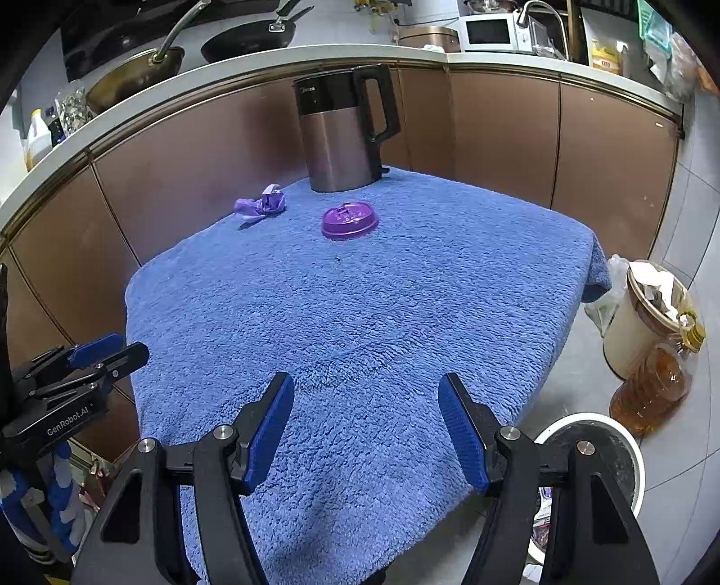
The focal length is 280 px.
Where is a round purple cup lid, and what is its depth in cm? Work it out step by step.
Location: (351, 220)
Edge pixels: (321, 227), (376, 214)
Size in pixels = sqrt((376 - 321)**2 + (227 - 214)**2) = 57 px
Physical size ~ 7.5 cm
Distance = focal length * physical size / size in pixels = 280 * 7.5 / 57 = 36.8 cm
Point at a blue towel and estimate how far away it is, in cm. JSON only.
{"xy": [468, 281], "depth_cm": 25.9}
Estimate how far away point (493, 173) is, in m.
0.937
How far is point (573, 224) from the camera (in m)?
0.314
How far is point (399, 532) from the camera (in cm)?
11.7
